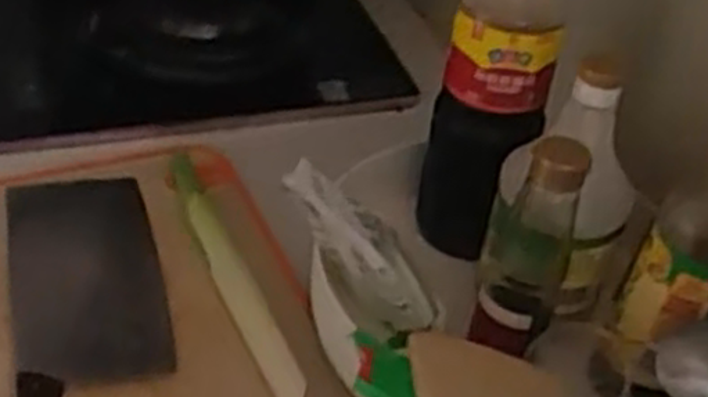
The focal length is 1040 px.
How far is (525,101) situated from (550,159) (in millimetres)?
126

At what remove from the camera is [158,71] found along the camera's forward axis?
995 millimetres

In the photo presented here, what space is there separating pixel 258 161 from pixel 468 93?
27.8 centimetres

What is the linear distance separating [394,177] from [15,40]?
381 mm

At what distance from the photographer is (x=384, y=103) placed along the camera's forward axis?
39.30 inches

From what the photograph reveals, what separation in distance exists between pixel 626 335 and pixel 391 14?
0.64 meters

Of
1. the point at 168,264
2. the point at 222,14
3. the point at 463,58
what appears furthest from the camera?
the point at 222,14

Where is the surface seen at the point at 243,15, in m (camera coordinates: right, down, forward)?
(-0.107, -0.176, 0.980)

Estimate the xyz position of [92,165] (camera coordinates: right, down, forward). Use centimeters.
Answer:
(-22.8, -2.9, 88.6)

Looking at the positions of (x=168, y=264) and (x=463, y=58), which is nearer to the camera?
(x=463, y=58)

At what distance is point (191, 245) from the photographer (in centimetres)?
80.2

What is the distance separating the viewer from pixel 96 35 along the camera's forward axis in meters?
0.97

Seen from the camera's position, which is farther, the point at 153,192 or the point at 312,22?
the point at 312,22

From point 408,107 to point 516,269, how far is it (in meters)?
0.33

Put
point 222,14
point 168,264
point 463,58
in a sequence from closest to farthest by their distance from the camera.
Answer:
point 463,58 → point 168,264 → point 222,14

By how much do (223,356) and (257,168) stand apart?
259 millimetres

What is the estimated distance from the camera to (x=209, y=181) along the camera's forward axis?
2.784ft

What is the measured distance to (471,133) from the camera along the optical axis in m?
0.75

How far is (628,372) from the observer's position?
69.4 cm

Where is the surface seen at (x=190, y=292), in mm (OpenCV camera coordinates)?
(-124, 70, 781)

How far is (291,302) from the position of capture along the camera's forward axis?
0.78 m

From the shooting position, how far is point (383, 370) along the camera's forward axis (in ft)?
2.06

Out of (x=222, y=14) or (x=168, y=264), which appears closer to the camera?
(x=168, y=264)
